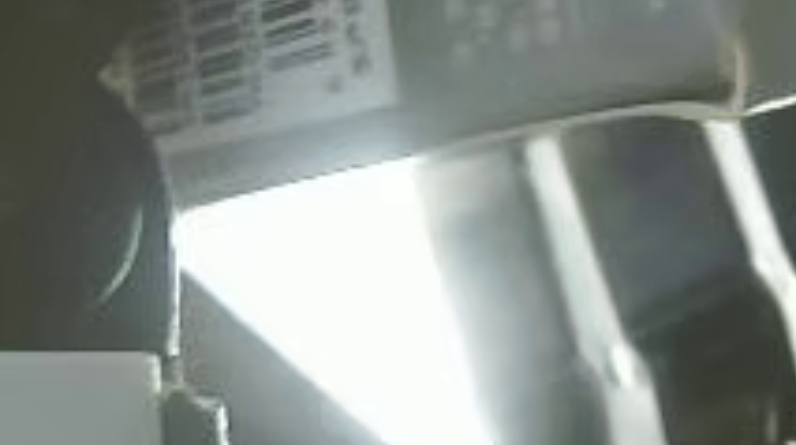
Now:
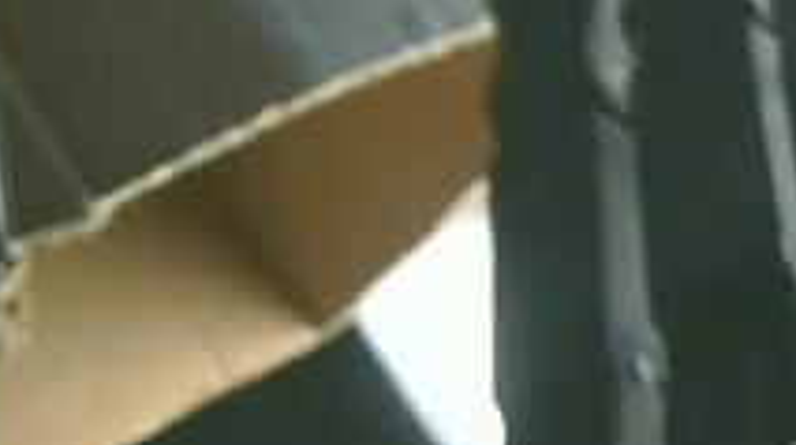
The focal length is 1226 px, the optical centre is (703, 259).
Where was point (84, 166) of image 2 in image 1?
out of view
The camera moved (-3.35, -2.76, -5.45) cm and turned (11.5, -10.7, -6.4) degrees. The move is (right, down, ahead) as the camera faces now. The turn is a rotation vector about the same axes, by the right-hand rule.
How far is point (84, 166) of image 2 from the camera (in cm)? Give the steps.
Match in image 1: out of view, so can't triangulate
Depth: about 18.5 cm
